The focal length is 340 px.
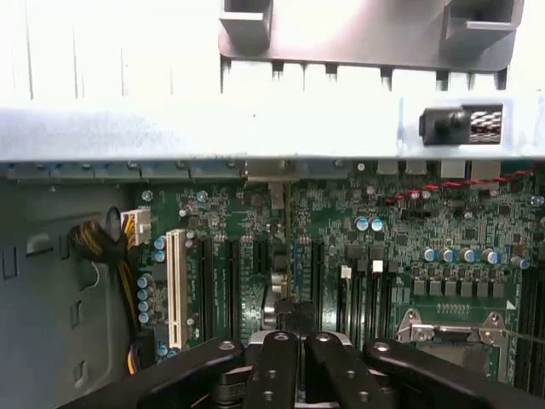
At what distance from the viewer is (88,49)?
0.833 ft

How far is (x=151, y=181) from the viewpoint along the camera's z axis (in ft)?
0.472

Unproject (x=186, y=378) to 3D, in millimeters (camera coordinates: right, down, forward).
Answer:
(-22, 44, 87)

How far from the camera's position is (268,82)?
9.81 inches

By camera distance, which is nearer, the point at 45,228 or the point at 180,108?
the point at 180,108

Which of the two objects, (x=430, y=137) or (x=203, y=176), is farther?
(x=203, y=176)

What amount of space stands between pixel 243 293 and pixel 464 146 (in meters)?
0.193

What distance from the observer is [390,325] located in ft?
0.784

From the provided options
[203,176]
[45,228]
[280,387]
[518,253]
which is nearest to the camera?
[280,387]

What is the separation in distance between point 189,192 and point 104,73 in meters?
0.115

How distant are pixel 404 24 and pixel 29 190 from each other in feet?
0.835

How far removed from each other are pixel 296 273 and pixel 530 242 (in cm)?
16.0

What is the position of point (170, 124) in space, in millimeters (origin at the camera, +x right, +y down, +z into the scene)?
(-27, -22, 90)

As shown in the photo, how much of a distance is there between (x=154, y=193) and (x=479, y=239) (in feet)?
0.761

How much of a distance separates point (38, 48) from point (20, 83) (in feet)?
0.101

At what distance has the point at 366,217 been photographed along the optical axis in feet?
0.767

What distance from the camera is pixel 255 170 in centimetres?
12.9

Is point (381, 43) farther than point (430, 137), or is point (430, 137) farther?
point (381, 43)

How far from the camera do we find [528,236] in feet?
0.736

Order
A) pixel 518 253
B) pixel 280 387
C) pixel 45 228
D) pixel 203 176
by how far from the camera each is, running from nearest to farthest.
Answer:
pixel 280 387 < pixel 203 176 < pixel 45 228 < pixel 518 253

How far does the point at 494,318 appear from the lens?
0.232m

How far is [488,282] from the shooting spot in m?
0.228

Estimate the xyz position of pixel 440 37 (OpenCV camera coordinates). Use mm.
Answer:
(118, -120, 232)
